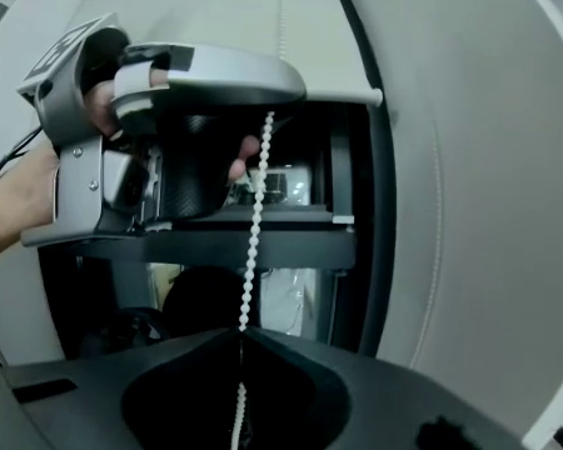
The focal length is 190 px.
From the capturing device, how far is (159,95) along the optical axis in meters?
0.085

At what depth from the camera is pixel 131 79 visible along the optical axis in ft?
0.253

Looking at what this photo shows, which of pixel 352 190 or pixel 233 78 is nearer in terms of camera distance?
pixel 233 78

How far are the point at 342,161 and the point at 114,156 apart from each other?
28.2 cm

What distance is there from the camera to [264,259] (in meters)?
0.301

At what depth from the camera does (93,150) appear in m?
0.073

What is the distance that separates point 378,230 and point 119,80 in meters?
0.308

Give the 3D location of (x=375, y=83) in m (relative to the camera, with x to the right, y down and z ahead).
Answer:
(0.150, -0.211, 0.242)

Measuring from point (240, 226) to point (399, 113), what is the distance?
283 millimetres

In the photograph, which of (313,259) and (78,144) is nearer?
(78,144)

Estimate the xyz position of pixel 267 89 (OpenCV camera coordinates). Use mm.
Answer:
(-6, -85, 105)

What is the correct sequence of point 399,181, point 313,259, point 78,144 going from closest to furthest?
point 78,144, point 399,181, point 313,259

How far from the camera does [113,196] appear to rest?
0.080 meters

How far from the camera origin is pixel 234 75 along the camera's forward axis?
0.312 ft

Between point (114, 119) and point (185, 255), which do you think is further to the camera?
point (185, 255)

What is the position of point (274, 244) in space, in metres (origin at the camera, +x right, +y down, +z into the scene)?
(-0.011, 0.031, 0.300)

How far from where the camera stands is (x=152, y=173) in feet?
0.375

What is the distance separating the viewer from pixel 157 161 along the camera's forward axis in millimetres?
115

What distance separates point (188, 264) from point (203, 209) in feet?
0.705

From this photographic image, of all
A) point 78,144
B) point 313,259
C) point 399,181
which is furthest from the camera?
point 313,259

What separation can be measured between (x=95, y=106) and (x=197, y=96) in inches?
2.85

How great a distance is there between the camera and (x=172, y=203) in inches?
4.65

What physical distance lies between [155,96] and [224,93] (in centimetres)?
4.3
